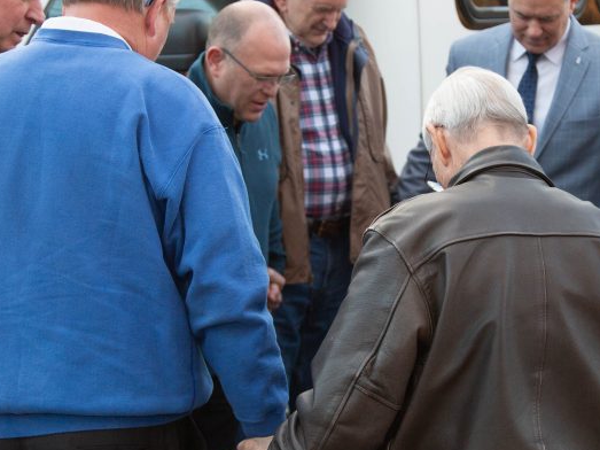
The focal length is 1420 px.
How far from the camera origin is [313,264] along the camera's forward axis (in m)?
4.38

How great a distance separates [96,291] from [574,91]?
6.93 ft

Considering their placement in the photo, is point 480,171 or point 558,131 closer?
point 480,171

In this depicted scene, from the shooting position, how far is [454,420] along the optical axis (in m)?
2.40

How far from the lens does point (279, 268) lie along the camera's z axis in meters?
4.16

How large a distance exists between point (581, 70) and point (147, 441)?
7.06 feet

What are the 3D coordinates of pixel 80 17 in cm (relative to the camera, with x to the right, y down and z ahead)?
(-42, -40, 275)

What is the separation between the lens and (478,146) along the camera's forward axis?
8.45ft

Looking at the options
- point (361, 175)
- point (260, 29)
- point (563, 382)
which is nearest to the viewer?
point (563, 382)

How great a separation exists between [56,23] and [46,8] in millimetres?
1574

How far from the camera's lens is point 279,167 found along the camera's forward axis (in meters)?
4.19

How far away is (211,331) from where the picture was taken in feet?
8.73

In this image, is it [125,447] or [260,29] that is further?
[260,29]

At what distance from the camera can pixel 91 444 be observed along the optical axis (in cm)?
261

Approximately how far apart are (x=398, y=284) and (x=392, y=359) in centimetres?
13

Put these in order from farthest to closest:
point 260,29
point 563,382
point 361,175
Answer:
point 361,175, point 260,29, point 563,382

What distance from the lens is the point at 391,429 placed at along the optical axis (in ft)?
8.12

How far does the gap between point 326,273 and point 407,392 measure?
1967mm

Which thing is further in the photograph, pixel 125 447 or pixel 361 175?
pixel 361 175

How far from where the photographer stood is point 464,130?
2589mm

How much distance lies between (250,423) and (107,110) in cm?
67

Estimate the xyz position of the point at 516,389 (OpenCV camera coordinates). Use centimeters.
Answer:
(36, 27, 236)

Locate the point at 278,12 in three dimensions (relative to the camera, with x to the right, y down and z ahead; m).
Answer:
(-0.07, -0.66, 4.37)
